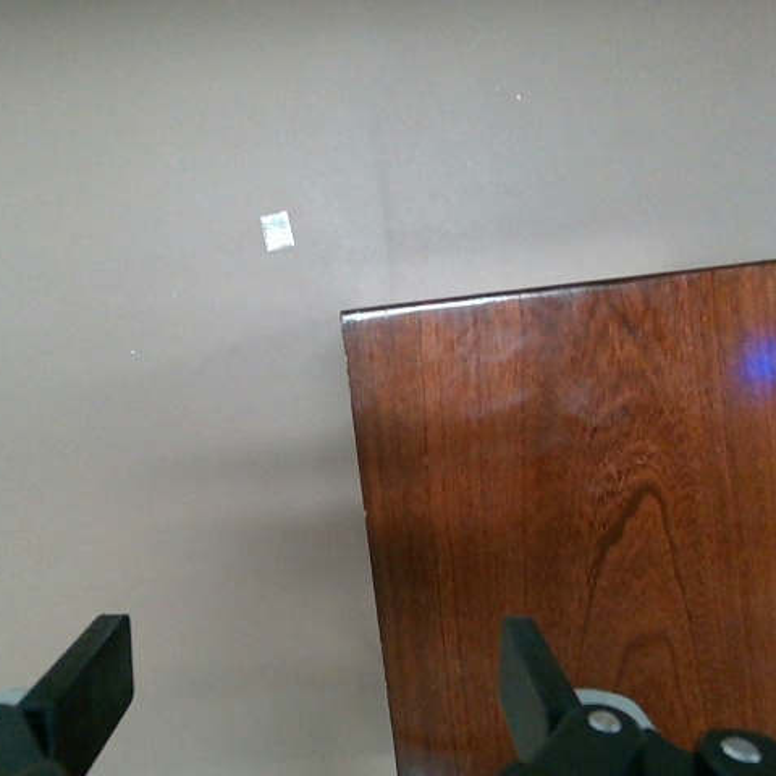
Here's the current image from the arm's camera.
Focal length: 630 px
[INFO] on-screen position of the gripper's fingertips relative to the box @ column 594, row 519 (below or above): below
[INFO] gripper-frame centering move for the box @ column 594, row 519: right 6 inches, then down 1 inch
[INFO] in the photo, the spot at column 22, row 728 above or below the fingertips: below
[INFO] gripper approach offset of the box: 7 inches
